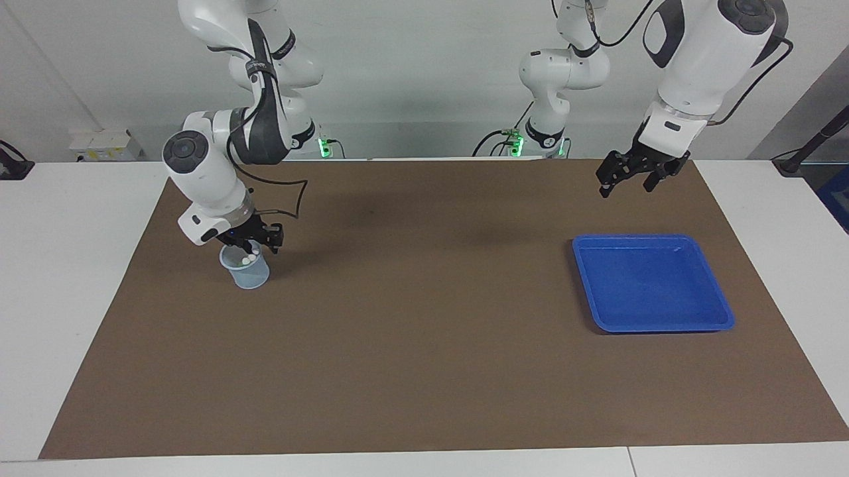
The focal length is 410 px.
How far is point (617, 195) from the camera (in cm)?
117.5
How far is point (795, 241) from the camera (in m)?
1.10
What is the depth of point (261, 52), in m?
0.70
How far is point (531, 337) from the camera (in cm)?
92.4
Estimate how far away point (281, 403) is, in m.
0.83
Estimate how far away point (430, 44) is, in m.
1.60
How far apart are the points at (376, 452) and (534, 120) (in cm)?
103.6
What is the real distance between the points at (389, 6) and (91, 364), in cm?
139.1
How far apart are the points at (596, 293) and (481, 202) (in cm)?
38.8
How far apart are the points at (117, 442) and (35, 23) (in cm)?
157.1
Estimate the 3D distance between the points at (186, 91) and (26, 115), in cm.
71.8
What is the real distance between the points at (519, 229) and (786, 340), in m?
0.65
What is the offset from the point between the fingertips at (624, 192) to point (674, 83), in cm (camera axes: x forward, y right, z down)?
-20.4, -3.0, -12.9
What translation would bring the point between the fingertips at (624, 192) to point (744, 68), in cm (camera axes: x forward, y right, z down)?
-25.5, 2.7, -12.8
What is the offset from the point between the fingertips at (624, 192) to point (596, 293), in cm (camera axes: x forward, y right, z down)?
21.1, 3.6, 22.1
